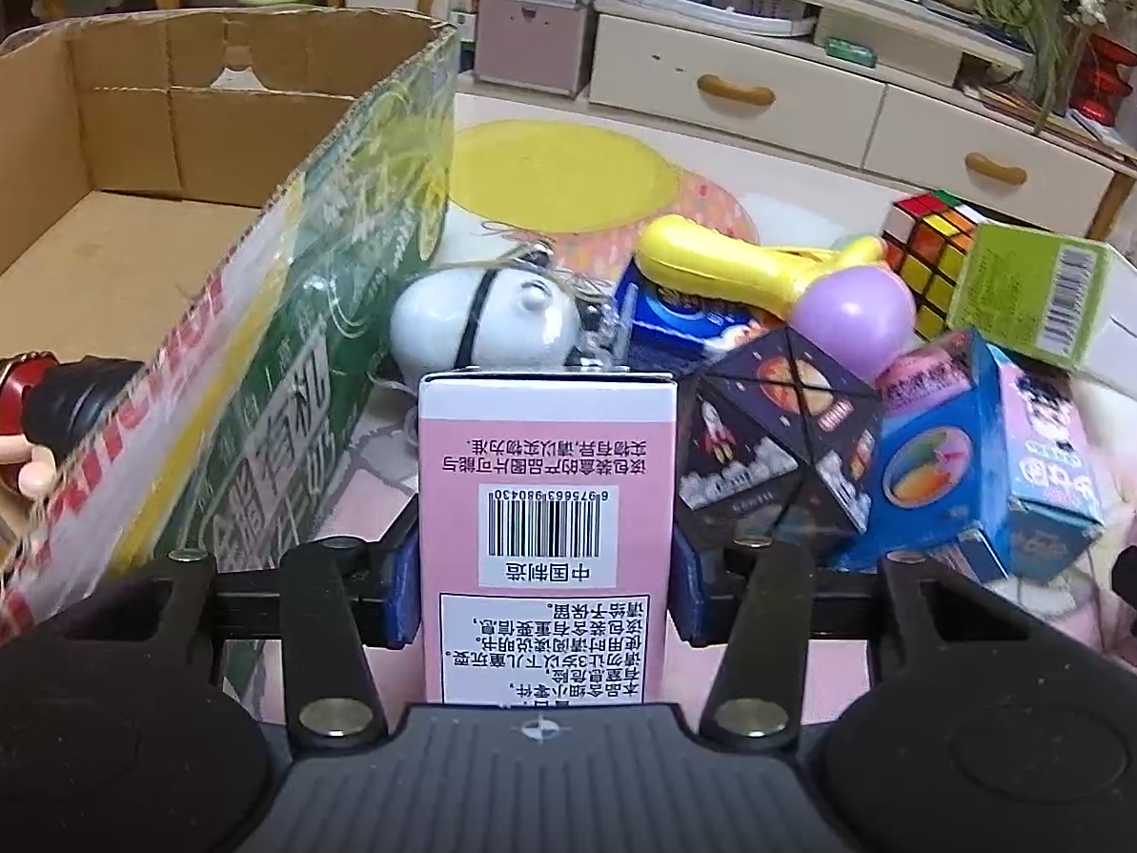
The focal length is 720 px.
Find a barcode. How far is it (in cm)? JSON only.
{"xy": [544, 525], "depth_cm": 11.5}
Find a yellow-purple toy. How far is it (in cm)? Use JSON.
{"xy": [778, 278], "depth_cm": 23.5}
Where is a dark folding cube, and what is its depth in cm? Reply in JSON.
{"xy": [778, 440], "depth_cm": 16.3}
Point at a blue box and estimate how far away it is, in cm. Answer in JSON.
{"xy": [968, 469], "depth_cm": 16.8}
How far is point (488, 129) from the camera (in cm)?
39.4
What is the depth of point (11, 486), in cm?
16.3
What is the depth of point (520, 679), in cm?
11.4
